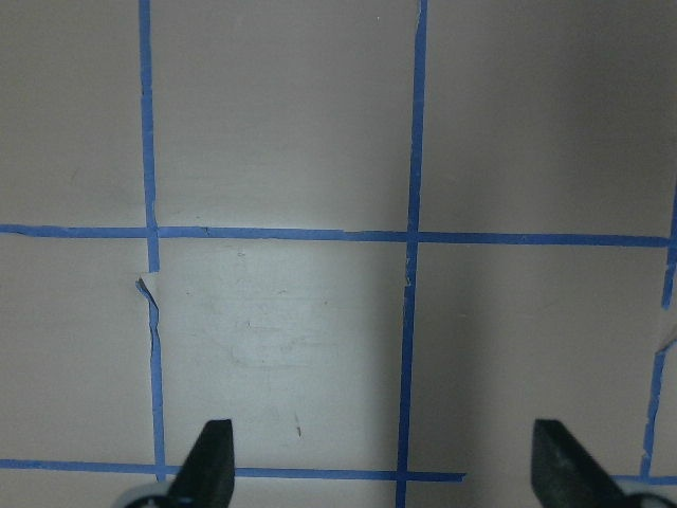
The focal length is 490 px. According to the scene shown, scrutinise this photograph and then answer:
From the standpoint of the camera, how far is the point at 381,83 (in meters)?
0.432

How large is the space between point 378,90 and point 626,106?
222mm

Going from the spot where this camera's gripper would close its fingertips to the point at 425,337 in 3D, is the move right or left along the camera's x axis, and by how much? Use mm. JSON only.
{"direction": "right", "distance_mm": 67}

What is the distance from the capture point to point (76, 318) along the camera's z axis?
0.468m

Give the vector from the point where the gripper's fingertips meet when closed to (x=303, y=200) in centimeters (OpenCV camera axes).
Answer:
(-4.9, -10.7, 28.8)

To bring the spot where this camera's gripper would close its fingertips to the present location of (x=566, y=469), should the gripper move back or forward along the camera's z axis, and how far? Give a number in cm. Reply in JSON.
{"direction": "back", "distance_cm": 3.8}

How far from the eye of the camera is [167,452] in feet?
1.599

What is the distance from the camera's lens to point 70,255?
0.459 metres

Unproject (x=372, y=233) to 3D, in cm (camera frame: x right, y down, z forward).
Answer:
(2.8, -1.8, 45.3)

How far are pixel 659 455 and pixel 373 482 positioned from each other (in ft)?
0.934

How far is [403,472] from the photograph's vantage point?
0.488m

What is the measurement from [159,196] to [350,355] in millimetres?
232

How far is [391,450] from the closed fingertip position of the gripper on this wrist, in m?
0.353

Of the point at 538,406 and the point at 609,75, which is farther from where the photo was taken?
the point at 538,406

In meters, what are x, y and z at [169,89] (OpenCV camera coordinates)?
(-0.154, -0.146, 0.435)

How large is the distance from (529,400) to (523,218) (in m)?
0.178

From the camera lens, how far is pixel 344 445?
1.588 feet

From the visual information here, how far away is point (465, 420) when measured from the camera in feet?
1.572

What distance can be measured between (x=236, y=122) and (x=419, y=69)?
0.169 m

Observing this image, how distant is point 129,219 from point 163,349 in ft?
0.420

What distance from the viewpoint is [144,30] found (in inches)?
16.84

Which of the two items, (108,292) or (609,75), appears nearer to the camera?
(609,75)

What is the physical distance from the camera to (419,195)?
447mm

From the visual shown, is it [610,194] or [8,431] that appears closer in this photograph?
[610,194]

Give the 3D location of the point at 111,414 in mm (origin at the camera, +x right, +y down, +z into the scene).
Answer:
(-228, 159, 482)
